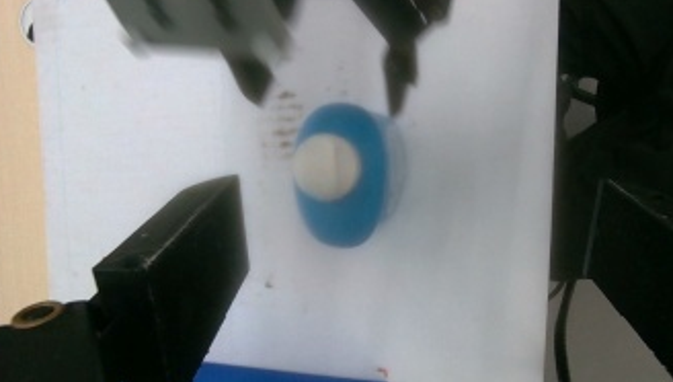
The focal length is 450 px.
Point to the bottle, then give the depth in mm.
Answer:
(341, 171), 216 mm

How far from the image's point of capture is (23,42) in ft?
1.632

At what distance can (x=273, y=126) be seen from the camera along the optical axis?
1.385 ft

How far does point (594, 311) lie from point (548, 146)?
0.830 meters

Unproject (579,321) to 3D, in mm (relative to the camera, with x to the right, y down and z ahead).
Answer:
(577, 310, 1013)

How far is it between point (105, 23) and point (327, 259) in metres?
0.317

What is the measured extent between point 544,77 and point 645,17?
17.0cm

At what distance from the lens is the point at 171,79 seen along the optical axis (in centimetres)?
44.2

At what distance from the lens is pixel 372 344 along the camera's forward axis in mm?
419

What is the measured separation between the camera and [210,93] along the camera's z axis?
1.423ft

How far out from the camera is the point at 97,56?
0.458m

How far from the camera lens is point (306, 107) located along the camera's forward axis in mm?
413

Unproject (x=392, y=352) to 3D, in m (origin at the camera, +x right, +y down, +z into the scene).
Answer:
(0.053, 0.151, 0.415)

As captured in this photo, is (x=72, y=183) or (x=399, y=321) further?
(x=72, y=183)

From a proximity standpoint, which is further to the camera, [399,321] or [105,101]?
[105,101]

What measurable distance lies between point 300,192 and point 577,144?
412mm

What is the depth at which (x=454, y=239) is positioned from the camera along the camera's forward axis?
393 mm

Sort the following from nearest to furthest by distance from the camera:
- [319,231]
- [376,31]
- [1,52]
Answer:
[319,231] < [376,31] < [1,52]
